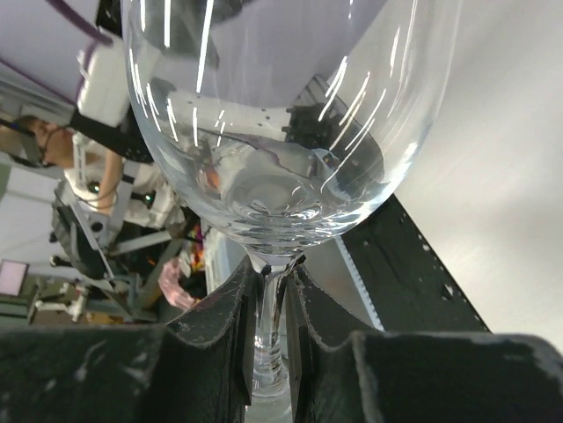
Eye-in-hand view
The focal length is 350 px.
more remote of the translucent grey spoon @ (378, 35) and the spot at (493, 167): Not in the image
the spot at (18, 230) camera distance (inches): 127
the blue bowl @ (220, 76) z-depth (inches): Blue bowl not visible
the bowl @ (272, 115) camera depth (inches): 4
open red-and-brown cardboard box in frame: No
